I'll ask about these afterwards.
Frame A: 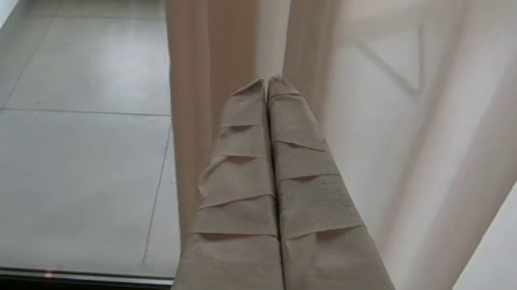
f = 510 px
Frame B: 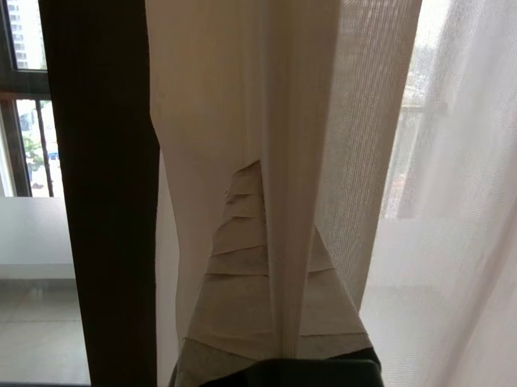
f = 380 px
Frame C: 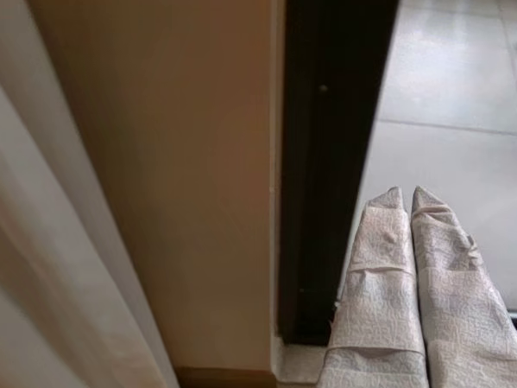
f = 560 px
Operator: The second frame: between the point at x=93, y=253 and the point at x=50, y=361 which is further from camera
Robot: the point at x=50, y=361
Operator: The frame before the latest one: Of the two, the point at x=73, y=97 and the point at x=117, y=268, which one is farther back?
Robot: the point at x=117, y=268
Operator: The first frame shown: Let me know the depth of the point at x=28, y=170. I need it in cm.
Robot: ~144 centimeters
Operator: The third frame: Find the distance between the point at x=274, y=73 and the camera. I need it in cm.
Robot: ~51 centimeters
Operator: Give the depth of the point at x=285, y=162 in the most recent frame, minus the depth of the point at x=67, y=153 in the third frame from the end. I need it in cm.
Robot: -79 centimeters
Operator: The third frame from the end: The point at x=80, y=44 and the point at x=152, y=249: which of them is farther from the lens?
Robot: the point at x=80, y=44
